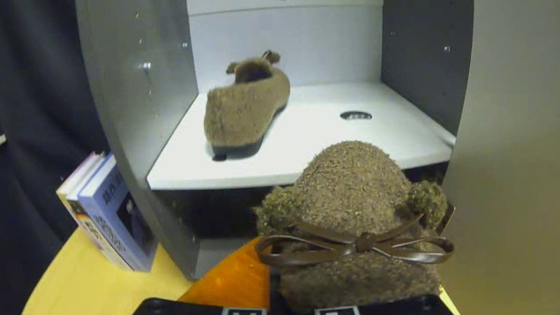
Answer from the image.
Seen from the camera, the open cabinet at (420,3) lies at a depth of 12.0 in.
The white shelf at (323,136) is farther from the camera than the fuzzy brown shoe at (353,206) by 8.1 in.
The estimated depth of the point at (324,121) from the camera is 14.6 in.
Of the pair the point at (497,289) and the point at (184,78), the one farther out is the point at (184,78).
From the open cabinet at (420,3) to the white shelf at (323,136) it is 9.8 in.
